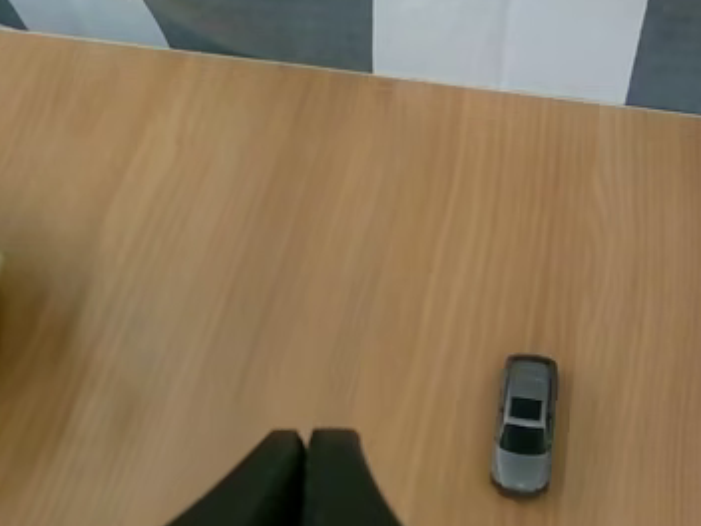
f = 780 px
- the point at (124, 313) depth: 41.1 centimetres
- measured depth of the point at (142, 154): 46.2 centimetres
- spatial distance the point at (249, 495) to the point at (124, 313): 33.6 centimetres
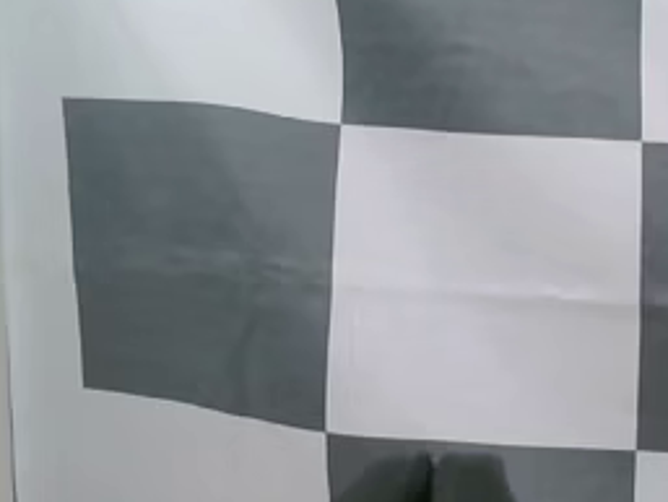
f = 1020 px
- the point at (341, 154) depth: 51.1 centimetres
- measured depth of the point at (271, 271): 52.5 centimetres
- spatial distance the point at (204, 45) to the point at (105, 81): 5.6 centimetres
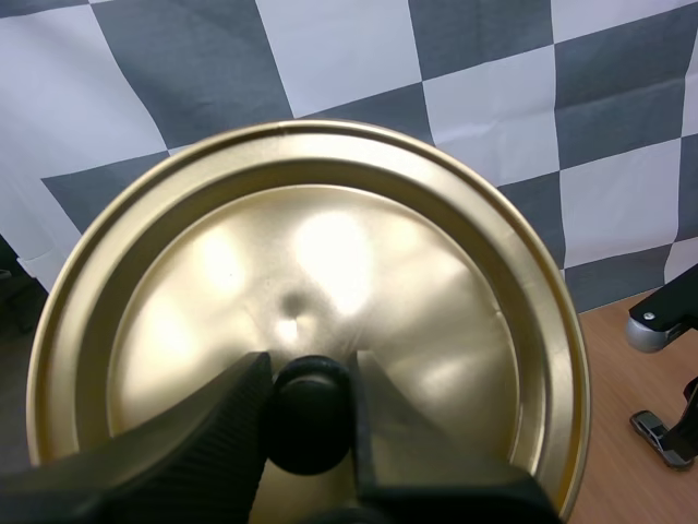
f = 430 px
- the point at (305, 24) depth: 43.8 centimetres
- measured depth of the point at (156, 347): 14.7 centimetres
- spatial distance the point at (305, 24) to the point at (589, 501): 58.2 centimetres
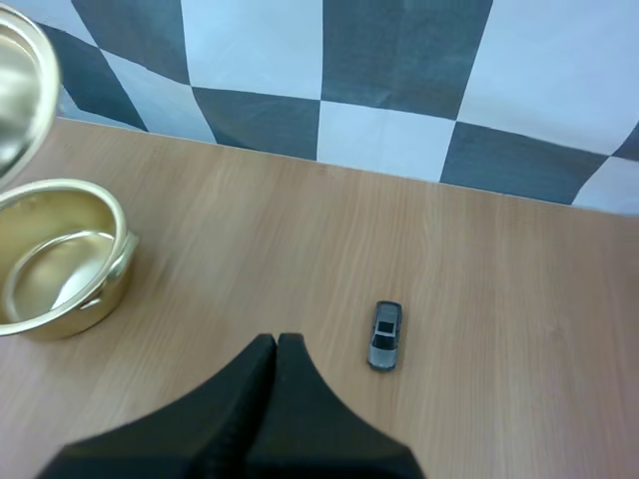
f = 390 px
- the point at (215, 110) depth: 48.9 centimetres
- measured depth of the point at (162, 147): 50.5 centimetres
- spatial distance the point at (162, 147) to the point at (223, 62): 14.2 centimetres
